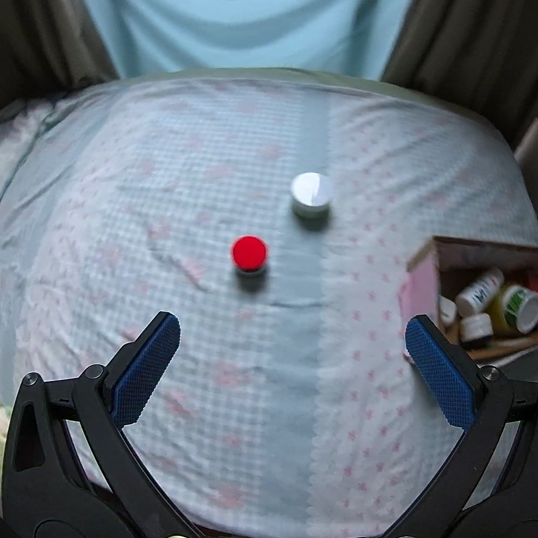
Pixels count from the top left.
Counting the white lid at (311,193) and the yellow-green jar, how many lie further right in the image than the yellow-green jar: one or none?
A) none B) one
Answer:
A
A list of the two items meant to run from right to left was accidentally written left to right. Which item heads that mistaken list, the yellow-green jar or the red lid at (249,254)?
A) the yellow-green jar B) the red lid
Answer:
B
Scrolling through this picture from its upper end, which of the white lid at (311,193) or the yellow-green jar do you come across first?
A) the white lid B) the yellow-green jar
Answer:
A
